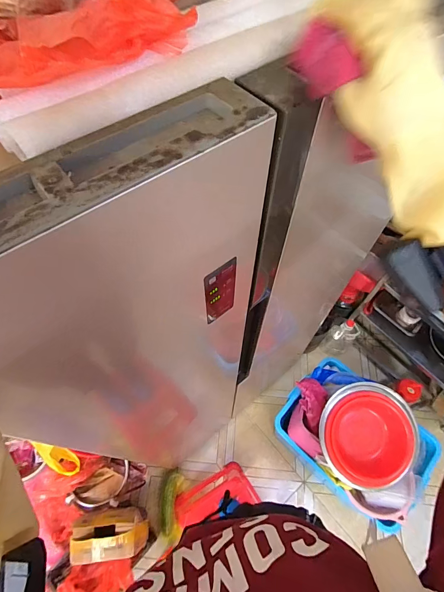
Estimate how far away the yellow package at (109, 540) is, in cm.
130.3
